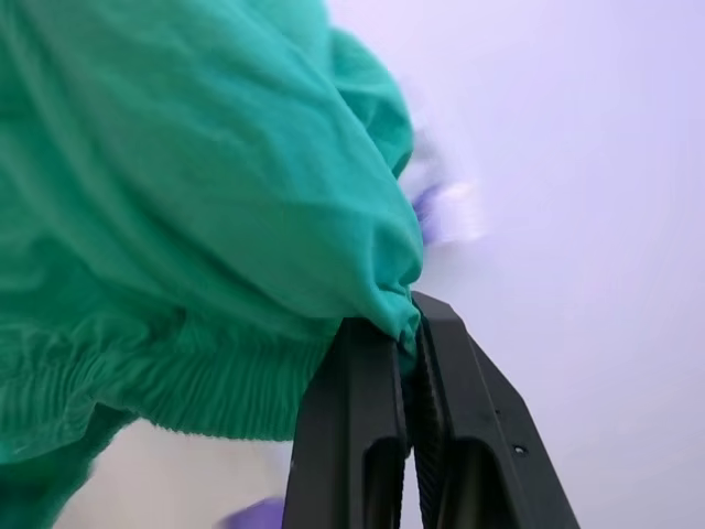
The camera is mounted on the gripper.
Q1. Give an estimate of the distance between the surface at column 253, row 143 and the surface at column 333, row 249.
A1. 2.2 centimetres

Q2. Of the surface at column 274, row 172 and the surface at column 159, row 419, which one is farther from the camera?
A2. the surface at column 159, row 419

Q3. Pick the farther one: the surface at column 333, row 249 or the surface at column 145, row 378.
A3. the surface at column 145, row 378

